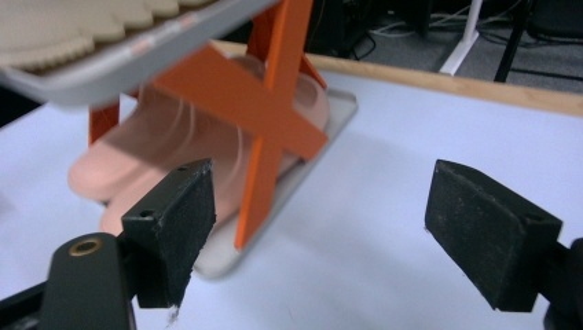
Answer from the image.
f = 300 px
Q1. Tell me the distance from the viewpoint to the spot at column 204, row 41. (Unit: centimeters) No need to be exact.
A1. Around 14 cm.

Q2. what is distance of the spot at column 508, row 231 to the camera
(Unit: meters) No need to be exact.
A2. Its depth is about 0.07 m.

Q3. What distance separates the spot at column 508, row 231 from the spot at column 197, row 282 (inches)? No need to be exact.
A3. Approximately 9 in.

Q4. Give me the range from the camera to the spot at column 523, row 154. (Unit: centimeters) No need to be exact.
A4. Somewhere near 27 cm.

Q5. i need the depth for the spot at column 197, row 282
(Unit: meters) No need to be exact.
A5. Its depth is about 0.23 m.

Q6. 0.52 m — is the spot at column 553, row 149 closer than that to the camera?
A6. yes

